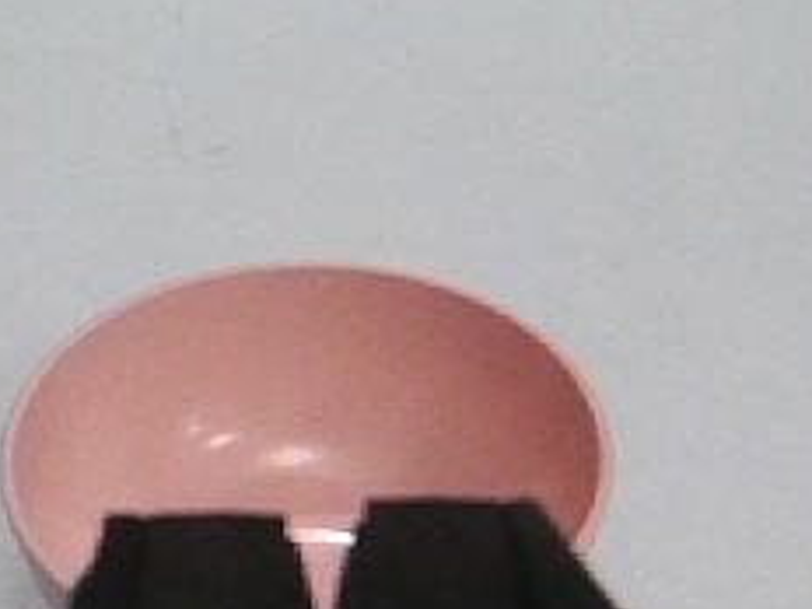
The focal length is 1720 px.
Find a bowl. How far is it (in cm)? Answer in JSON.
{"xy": [260, 390], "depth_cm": 43.6}
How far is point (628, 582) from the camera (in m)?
0.421
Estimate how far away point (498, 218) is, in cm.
56.3
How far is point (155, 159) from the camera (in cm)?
59.6
